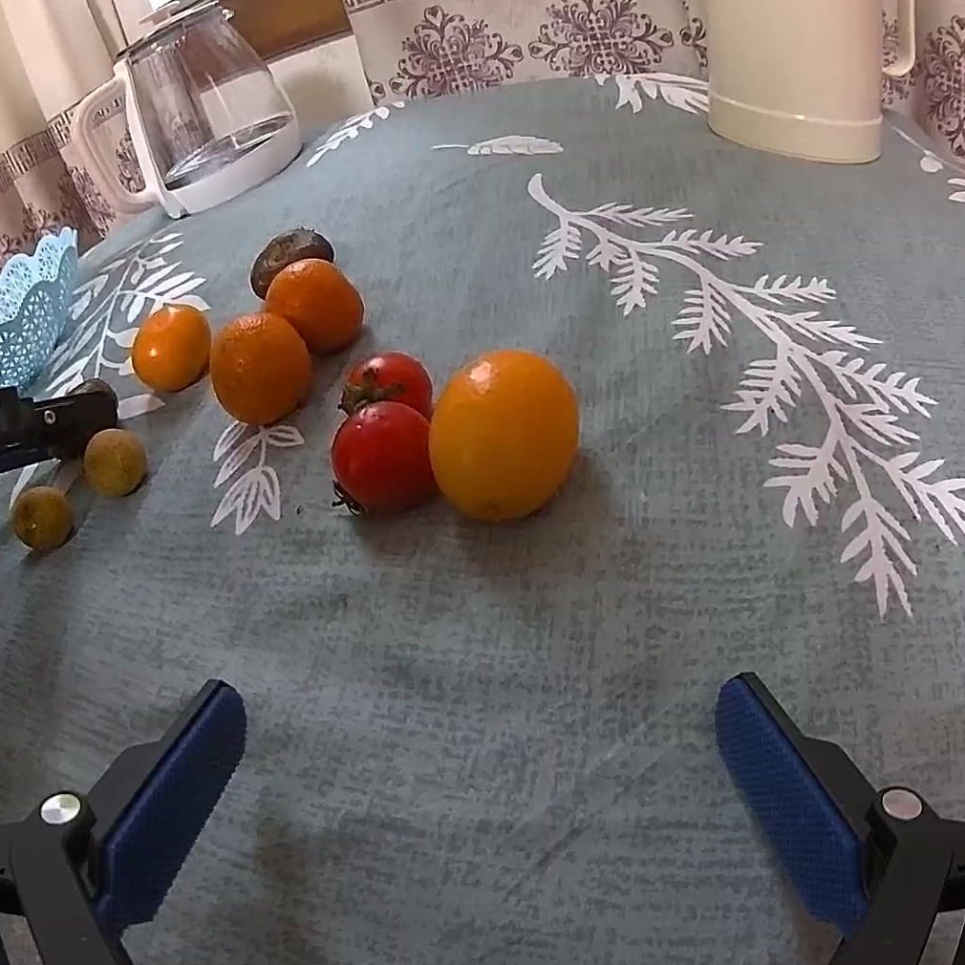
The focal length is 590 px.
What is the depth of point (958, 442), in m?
0.133
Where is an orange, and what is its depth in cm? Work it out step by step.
Location: (503, 439)
Opposite edges: (503, 350), (503, 520)
Size in pixels = 520 − 350 = 170 px
Actual size ≈ 4.2 cm
Depth = focal length × actual size / size in pixels = 590 × 4.2 / 170 = 14.6 cm
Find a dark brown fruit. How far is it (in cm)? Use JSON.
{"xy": [296, 244], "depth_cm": 25.5}
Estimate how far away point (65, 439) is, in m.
0.201
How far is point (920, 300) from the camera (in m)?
0.173
